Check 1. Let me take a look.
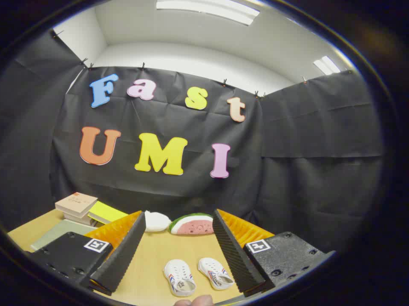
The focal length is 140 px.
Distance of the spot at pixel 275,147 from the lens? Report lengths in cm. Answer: About 115.0 cm
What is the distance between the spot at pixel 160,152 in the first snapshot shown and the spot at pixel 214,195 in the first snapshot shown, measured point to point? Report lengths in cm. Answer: About 56.4 cm
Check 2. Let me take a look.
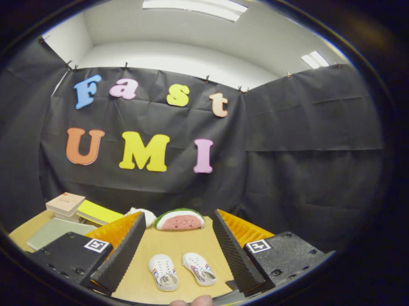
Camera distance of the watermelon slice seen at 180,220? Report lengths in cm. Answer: About 67.1 cm
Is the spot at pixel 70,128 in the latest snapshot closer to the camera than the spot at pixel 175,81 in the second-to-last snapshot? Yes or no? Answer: Yes
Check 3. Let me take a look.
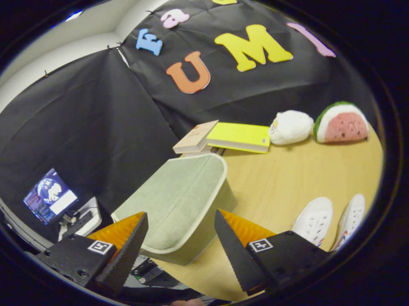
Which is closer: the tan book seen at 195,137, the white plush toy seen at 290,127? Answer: The white plush toy
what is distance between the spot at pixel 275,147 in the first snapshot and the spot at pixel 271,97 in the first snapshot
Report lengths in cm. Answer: About 62.1 cm
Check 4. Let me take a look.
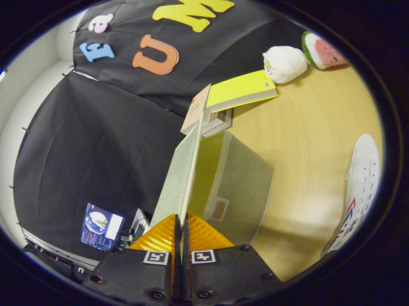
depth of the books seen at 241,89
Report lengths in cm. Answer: About 44.4 cm
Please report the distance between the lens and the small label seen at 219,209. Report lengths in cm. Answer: About 18.9 cm
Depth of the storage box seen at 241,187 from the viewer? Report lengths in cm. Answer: About 22.6 cm
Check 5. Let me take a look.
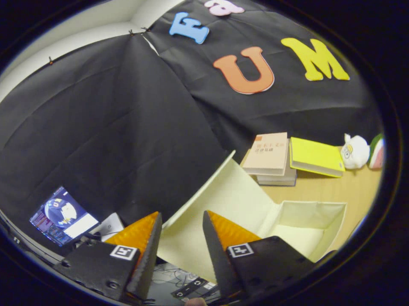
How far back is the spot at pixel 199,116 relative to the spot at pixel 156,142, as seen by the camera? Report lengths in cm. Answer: About 15.3 cm
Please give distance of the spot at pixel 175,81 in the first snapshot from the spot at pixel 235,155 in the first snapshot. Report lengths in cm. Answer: About 91.2 cm
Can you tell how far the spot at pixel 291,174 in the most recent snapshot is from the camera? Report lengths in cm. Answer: About 44.9 cm
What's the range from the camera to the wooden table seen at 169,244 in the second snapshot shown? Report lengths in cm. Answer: About 48.8 cm
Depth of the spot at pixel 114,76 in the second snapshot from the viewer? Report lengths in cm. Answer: About 82.1 cm
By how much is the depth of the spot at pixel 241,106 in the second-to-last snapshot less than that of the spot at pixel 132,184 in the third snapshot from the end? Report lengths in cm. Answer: 39.4 cm
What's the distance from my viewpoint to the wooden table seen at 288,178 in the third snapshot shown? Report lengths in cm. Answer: About 35.2 cm
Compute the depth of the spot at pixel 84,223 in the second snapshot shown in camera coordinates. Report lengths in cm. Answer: About 42.1 cm
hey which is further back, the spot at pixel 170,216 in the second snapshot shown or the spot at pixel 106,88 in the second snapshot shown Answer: The spot at pixel 106,88 in the second snapshot shown
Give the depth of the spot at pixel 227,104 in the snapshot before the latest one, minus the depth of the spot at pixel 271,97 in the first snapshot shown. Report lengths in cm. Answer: -76.3 cm
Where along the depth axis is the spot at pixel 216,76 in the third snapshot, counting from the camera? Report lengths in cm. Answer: About 69.8 cm
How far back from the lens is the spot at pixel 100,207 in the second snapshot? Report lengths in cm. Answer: About 56.2 cm
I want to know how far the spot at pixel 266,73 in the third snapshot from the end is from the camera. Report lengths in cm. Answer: About 54.0 cm
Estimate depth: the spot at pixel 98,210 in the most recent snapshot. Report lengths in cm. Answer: About 57.5 cm
